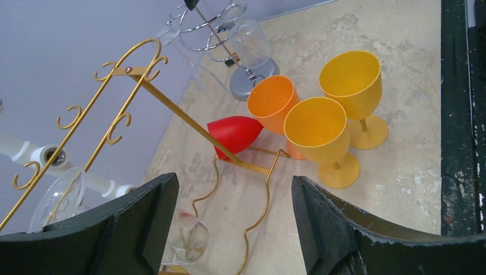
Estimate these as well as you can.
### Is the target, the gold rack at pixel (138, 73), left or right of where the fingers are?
Going by the photo, left.

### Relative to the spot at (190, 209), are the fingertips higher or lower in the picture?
The fingertips are higher in the picture.

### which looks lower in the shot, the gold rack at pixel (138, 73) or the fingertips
In the shot, the fingertips appear lower than the gold rack at pixel (138, 73).

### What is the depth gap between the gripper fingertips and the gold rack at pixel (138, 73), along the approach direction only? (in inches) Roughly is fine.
7 in.

